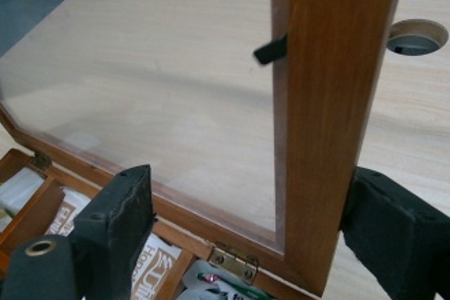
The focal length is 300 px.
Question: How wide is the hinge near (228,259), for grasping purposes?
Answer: About 10mm.

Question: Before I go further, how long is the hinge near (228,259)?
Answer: Looks like 24mm.

